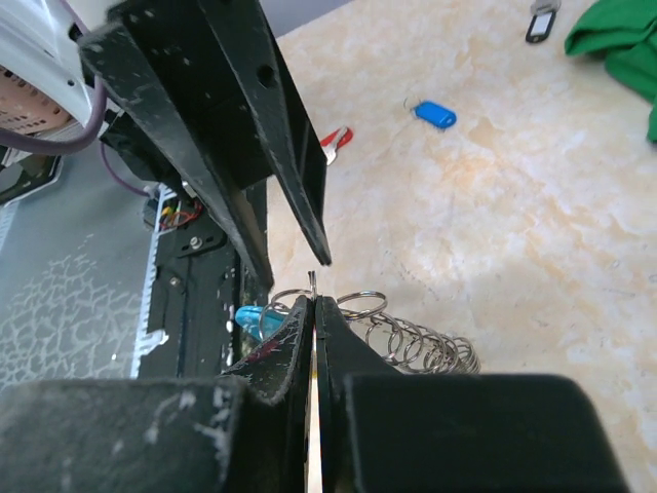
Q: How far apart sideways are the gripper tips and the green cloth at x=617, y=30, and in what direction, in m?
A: Something like 0.243 meters to the right.
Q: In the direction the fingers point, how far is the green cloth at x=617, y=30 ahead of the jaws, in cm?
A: Approximately 26.9 centimeters.
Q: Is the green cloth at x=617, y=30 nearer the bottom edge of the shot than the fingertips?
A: No.
